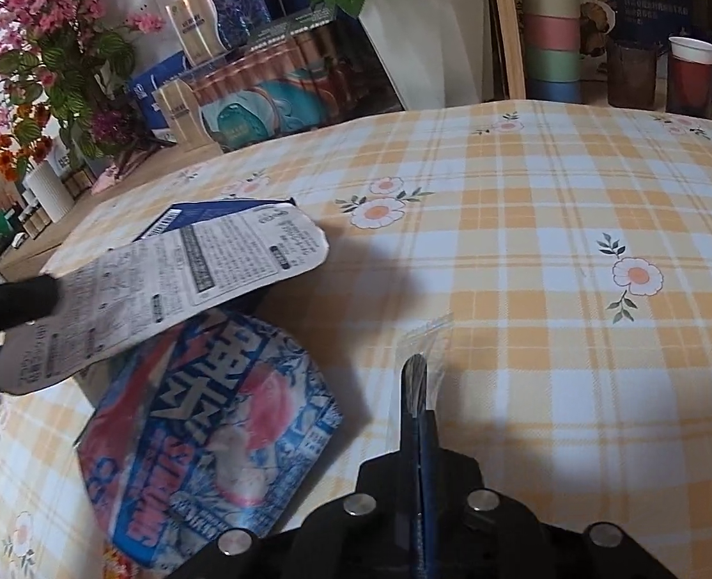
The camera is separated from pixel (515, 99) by 38 centimetres.
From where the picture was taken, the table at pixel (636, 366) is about 14 centimetres away.
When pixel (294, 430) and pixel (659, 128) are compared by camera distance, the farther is pixel (659, 128).
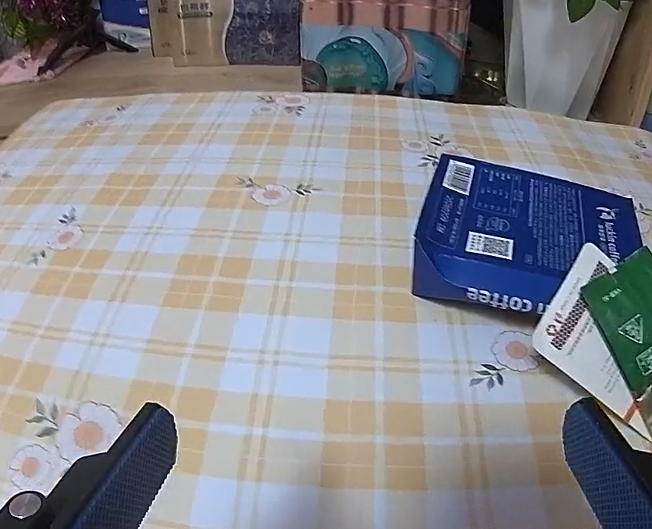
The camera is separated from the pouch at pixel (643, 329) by 20 centimetres.
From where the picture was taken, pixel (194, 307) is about 28 centimetres away.
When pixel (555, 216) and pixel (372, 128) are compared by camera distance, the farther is pixel (372, 128).
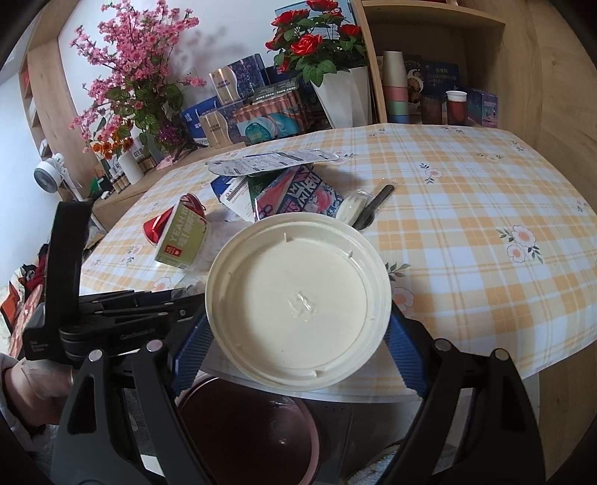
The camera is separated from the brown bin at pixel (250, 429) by 40 centimetres.
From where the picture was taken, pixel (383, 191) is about 30 centimetres away.
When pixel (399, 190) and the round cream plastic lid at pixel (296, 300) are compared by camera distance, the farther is pixel (399, 190).
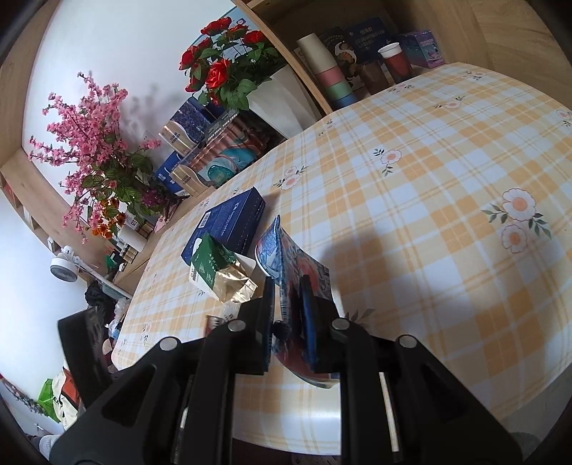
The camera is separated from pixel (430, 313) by 13 centimetres.
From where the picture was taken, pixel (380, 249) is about 19 centimetres away.
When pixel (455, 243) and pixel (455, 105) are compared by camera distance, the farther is pixel (455, 105).
